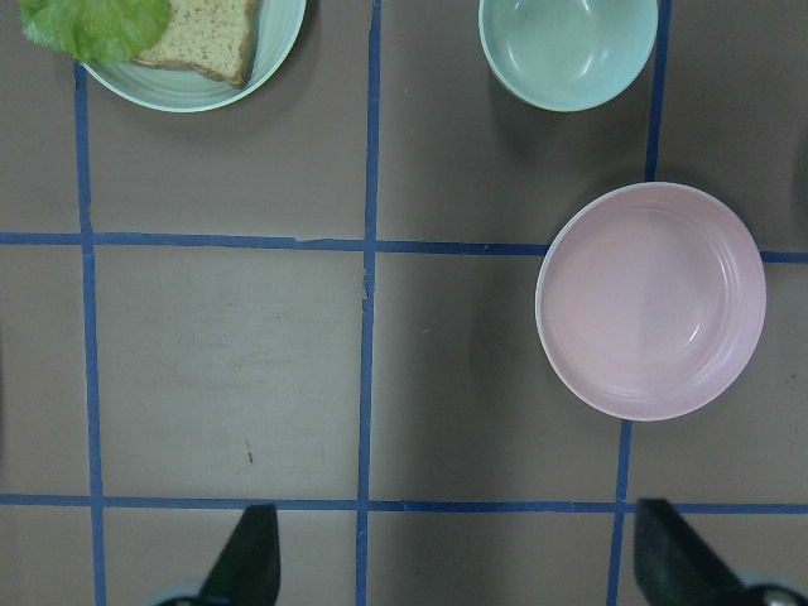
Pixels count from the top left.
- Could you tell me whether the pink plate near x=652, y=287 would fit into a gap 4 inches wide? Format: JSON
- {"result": false}
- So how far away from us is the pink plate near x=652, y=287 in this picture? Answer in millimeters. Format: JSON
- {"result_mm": 517}
